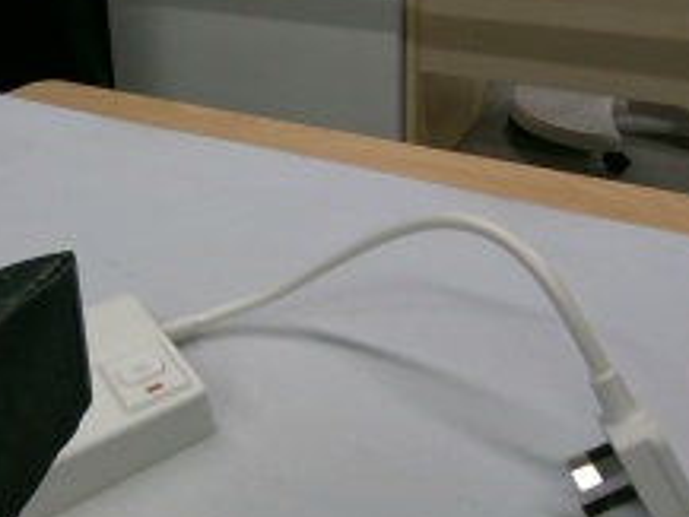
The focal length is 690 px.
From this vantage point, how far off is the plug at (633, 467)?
23.5 cm.
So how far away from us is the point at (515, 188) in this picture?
49.9 cm.
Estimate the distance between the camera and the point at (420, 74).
157.8 cm.
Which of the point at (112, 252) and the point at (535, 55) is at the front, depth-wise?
The point at (112, 252).
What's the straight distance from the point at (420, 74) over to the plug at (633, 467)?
143.4 cm.
